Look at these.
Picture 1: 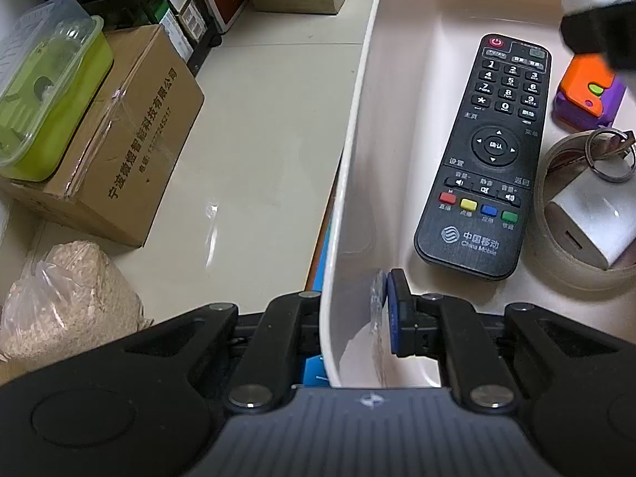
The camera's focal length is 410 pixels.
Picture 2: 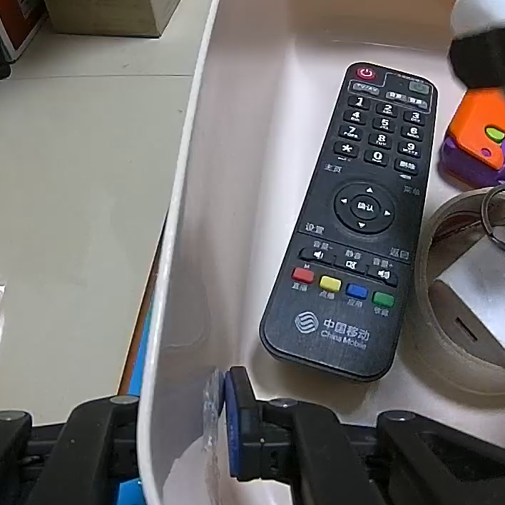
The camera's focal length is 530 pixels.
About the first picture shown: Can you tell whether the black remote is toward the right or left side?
right
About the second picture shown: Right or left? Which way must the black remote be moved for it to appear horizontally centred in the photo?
left
